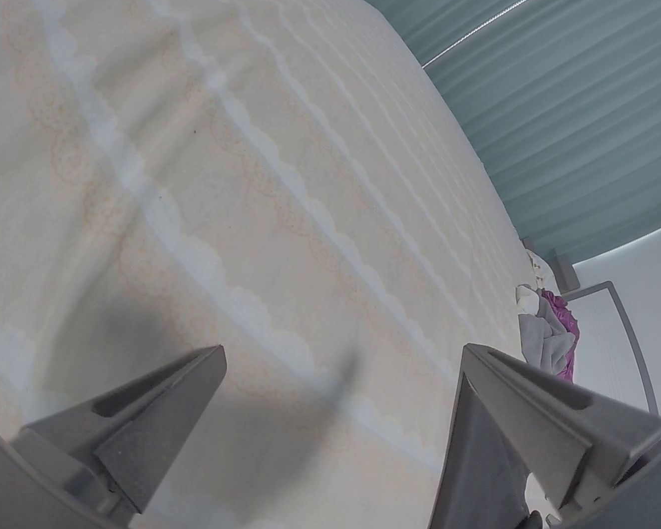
* **the spot at (x=554, y=181) z distance from camera (cm):** 120
* **depth reading for the spot at (x=411, y=43) (cm):** 108
* **the spot at (x=234, y=426) depth estimate (cm):** 9
* **the spot at (x=264, y=249) z distance from camera (cm):** 13
* **distance between the spot at (x=234, y=426) and the spot at (x=264, y=249) (cm):** 8
* **farther target (the spot at (x=474, y=38), the spot at (x=221, y=136)):** spot at (x=474, y=38)
* **line length the spot at (x=474, y=38) to the spot at (x=554, y=181) (cm):** 97
* **sensor-to-spot at (x=280, y=110) distance (cm):** 16
